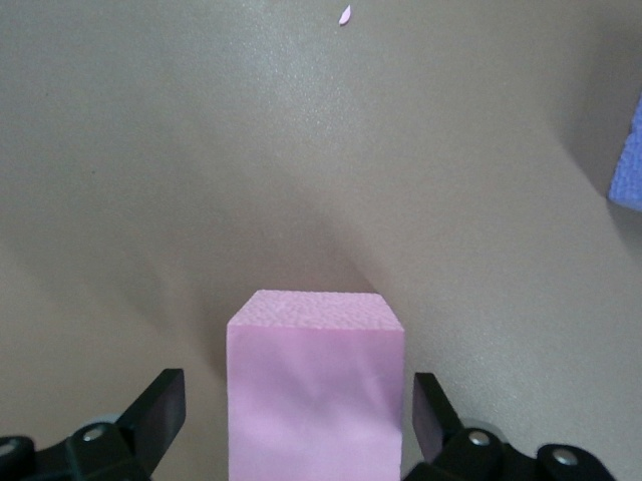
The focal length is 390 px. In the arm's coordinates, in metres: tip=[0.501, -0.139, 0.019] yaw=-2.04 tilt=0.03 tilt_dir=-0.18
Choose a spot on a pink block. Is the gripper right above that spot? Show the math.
Pink block: at (312, 392)
Going straight down, the gripper lands at: (299, 391)
Error right in the image: about 0.007 m
Error up in the image: about 0.015 m
Image right, in the arm's axes = (cos(yaw), sin(yaw)) = (cos(-2.04), sin(-2.04)) = (-0.452, -0.892)
Image up, in the arm's axes = (-sin(yaw), cos(yaw)) = (0.892, -0.452)
Move = error right * image right + error up * image up = 0.007 * (-0.452, -0.892) + 0.015 * (0.892, -0.452) = (0.010, -0.013) m
Goal = tip + move = (0.501, -0.139) + (0.010, -0.013) = (0.511, -0.152) m
Distance to move = sqrt(0.010^2 + (-0.013)^2) = 0.016 m
Lined up (within 0.02 m)? 0.016 < 0.02, so yes
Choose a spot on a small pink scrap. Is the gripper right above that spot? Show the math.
Small pink scrap: at (344, 16)
Going straight down, the gripper lands at: (299, 391)
Error right in the image: about 0.021 m
Error up in the image: about 0.166 m
Image right, in the arm's axes = (cos(yaw), sin(yaw)) = (cos(-2.04), sin(-2.04)) = (-0.452, -0.892)
Image up, in the arm's axes = (-sin(yaw), cos(yaw)) = (0.892, -0.452)
Move = error right * image right + error up * image up = 0.021 * (-0.452, -0.892) + 0.166 * (0.892, -0.452) = (0.139, -0.094) m
Goal = tip + move = (0.501, -0.139) + (0.139, -0.094) = (0.640, -0.233) m
Distance to move = sqrt(0.139^2 + (-0.094)^2) = 0.168 m
Lined up (within 0.02 m)? 0.168 >= 0.02, so no
